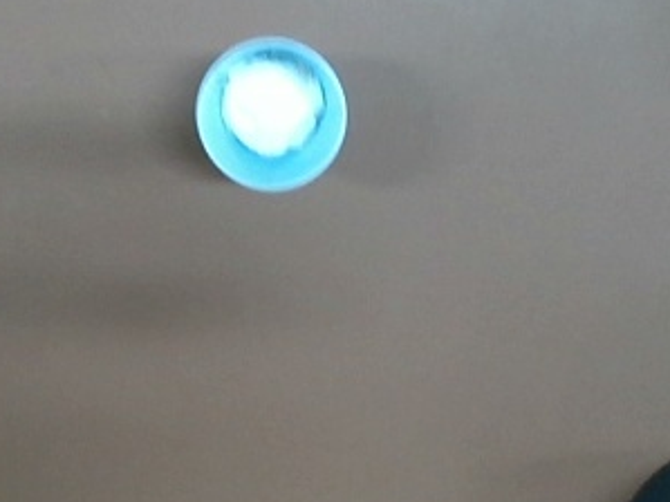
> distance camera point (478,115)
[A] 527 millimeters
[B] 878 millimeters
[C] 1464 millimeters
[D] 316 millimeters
A
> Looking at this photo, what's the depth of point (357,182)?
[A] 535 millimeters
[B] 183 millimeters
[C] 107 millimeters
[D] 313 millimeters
A
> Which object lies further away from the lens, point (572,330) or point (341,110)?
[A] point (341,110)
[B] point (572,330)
B
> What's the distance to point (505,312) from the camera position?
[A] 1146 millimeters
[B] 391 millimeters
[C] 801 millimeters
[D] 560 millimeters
D
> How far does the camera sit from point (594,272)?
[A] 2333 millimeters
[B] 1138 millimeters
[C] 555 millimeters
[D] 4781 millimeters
C
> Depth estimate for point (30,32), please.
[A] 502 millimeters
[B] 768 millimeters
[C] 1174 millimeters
A
